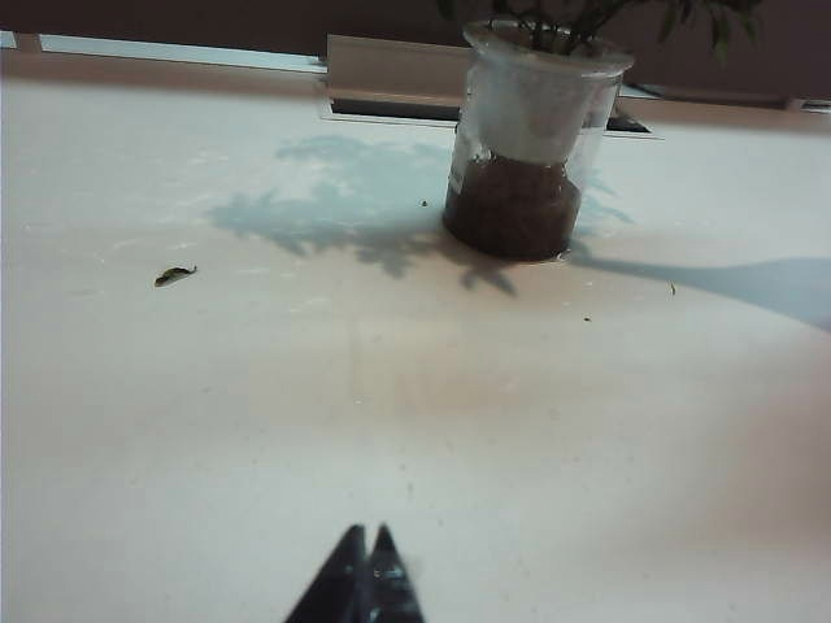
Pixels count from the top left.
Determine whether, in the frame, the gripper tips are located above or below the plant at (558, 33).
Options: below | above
below
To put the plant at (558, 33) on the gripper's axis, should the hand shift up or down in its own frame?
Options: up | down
up
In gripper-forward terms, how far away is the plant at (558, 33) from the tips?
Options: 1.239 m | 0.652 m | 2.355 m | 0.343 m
0.343 m
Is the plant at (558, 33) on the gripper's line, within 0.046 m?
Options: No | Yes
No
